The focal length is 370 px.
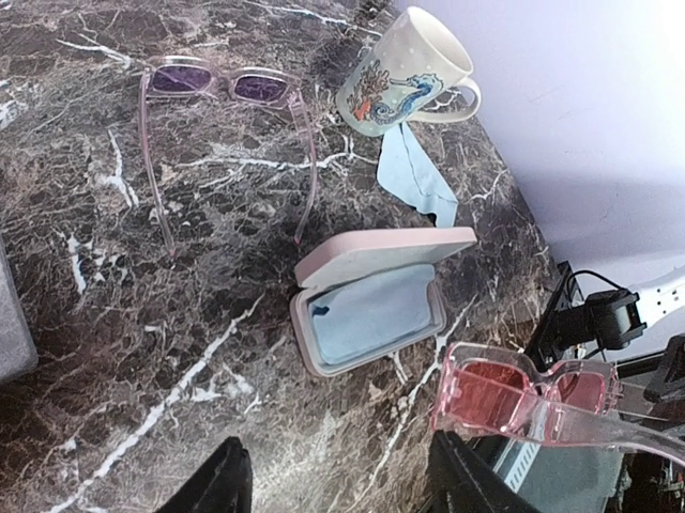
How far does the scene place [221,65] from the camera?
0.322 metres

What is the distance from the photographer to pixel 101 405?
0.181 meters

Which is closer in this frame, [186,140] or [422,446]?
[186,140]

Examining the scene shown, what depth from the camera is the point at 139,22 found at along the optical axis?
0.281 metres

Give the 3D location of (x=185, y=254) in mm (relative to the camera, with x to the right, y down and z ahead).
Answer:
(-105, -2, 247)

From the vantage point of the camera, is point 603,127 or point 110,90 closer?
point 110,90

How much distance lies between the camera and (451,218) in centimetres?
44.8

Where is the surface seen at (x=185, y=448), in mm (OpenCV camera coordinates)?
(-95, 122, 201)

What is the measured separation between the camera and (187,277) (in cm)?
24.2

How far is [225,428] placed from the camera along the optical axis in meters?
0.221

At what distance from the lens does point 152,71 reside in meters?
0.274

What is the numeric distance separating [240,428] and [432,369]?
0.659ft

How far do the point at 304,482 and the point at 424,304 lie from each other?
203mm

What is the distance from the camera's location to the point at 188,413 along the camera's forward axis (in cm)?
21.1

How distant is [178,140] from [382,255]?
187 millimetres

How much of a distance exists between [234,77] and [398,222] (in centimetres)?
22.8

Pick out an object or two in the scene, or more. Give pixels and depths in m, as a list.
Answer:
- mug (411, 70): 0.312 m
- blue cloth (417, 176): 0.433 m
